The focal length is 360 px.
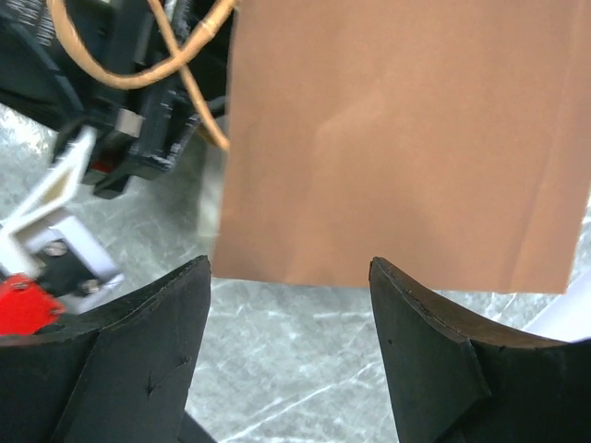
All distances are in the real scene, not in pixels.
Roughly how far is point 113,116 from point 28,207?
47mm

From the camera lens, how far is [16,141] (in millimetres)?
245

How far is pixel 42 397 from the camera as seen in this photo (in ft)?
0.187

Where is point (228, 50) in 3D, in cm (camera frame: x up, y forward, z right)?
(9.9, 21.0, -4.3)

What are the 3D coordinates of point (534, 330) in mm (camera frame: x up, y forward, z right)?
(-135, 436, 281)

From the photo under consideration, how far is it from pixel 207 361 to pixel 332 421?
14.8 cm

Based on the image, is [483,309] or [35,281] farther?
[483,309]

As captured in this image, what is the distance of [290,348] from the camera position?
33.4cm

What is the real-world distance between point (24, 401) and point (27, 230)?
0.098 meters

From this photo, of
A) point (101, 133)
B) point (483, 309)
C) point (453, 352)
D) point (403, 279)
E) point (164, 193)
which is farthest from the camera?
point (483, 309)

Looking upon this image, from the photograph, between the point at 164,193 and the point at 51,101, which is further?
the point at 164,193

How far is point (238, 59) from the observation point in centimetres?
21.5

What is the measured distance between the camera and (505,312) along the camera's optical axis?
41.3 cm

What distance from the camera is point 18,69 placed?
0.435 feet

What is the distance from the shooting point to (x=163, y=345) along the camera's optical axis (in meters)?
0.100

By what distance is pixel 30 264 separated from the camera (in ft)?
0.425

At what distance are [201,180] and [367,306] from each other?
0.643ft

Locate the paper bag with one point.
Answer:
[398,139]
